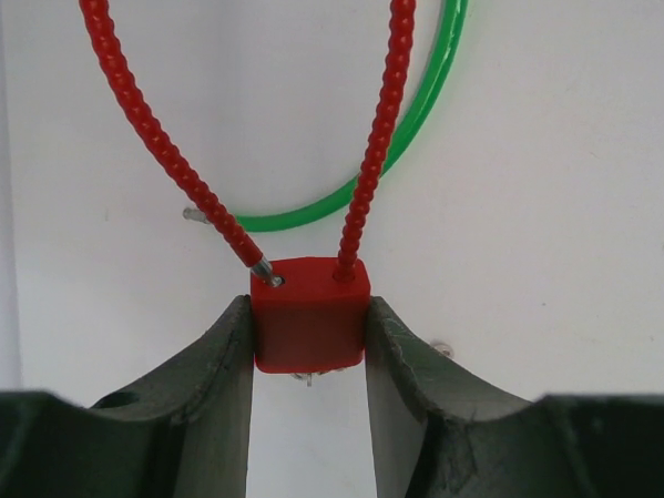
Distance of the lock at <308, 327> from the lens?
5.2 in

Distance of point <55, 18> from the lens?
17.3 in

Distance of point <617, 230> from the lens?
9.7 in

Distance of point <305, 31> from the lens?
12.3 in

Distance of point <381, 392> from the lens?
4.1 in

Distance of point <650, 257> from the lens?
9.5 in

